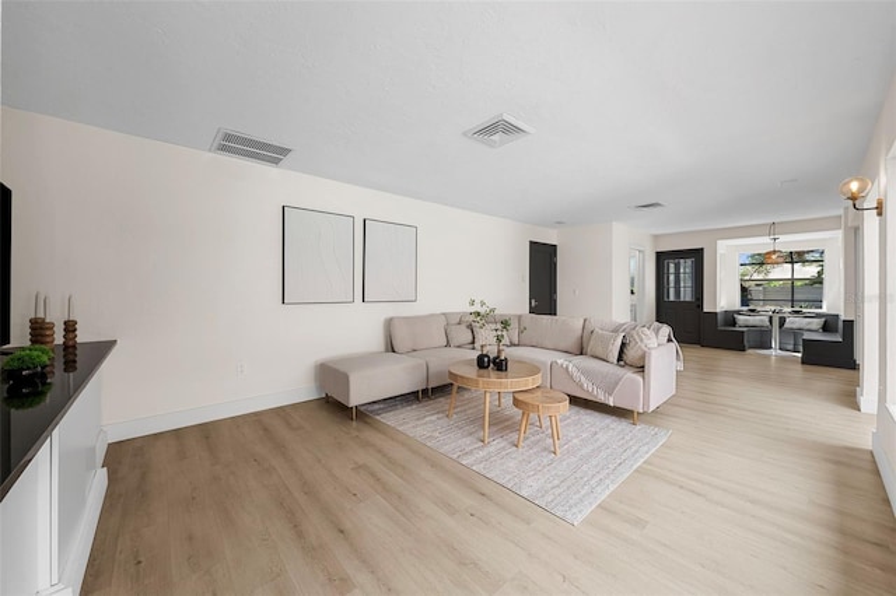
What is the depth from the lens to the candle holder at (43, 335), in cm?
213.7
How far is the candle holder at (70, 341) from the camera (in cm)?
224.2
